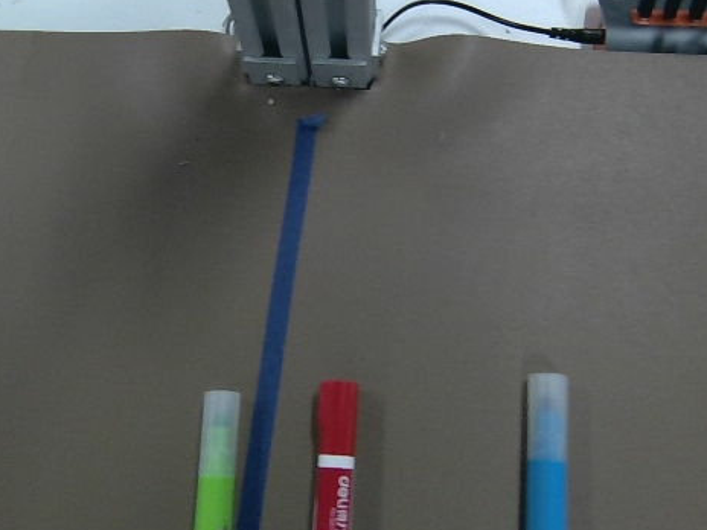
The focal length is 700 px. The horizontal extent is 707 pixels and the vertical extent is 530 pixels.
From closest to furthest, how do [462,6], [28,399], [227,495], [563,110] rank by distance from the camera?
[227,495]
[28,399]
[563,110]
[462,6]

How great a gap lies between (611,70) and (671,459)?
0.18m

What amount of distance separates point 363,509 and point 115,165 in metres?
0.20

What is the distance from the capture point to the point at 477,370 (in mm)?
314

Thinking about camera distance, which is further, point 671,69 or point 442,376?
point 671,69

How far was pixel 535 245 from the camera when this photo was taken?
1.079ft

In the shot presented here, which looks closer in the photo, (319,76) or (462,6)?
(319,76)

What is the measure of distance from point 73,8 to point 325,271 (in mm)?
332

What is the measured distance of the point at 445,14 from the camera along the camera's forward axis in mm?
493

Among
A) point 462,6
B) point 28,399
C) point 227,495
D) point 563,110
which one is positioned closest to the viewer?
point 227,495

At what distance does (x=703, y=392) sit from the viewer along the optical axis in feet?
1.01

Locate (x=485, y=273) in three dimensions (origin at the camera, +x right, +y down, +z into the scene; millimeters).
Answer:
(60, 4, 326)

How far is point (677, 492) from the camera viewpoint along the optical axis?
296mm

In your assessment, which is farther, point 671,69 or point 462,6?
point 462,6

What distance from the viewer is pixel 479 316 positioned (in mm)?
321

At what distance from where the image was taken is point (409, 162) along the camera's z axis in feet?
1.12

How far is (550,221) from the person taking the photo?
33.2 cm

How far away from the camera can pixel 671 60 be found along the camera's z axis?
353mm

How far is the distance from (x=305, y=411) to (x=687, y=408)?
0.529ft

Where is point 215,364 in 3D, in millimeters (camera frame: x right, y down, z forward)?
(-63, 46, 320)

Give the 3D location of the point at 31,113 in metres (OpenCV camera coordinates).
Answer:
(-0.172, -0.081, 0.363)

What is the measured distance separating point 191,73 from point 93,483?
0.678 ft

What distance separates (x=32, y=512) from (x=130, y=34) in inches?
9.64
